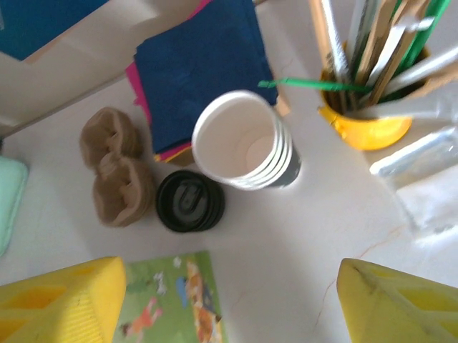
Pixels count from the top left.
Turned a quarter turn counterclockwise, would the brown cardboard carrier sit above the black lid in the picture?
no
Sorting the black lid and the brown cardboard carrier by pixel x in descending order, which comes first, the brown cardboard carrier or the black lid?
the black lid
